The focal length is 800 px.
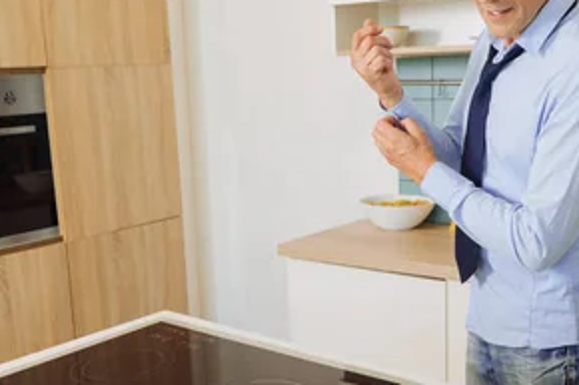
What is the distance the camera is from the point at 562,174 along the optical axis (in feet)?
4.31

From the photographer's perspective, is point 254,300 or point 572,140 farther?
point 254,300

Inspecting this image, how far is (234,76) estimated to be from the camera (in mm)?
3455

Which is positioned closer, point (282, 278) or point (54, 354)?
point (54, 354)

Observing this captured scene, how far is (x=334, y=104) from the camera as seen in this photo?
123 inches

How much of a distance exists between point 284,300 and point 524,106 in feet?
6.96

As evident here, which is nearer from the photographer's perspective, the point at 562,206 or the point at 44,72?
the point at 562,206

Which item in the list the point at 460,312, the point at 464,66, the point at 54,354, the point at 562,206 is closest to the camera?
the point at 562,206

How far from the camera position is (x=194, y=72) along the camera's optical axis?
359cm

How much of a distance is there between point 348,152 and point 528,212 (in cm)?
178

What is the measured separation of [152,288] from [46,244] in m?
0.53

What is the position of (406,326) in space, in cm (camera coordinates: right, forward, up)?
(34, 233, -39)

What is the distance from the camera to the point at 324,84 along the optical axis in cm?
314

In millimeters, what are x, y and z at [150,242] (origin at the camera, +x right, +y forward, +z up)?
(-550, 3168, -200)

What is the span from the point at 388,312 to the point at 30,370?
46.8 inches

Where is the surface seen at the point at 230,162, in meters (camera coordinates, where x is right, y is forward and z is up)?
(-0.26, 3.55, 0.13)

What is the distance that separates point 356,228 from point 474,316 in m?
1.17

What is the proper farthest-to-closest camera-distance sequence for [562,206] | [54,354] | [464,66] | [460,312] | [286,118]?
1. [286,118]
2. [464,66]
3. [460,312]
4. [54,354]
5. [562,206]

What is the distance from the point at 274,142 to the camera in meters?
3.36

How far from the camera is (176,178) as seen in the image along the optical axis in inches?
129

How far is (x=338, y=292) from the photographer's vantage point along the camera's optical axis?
249 centimetres

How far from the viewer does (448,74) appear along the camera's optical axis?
2775 mm

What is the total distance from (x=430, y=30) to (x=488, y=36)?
1151 mm
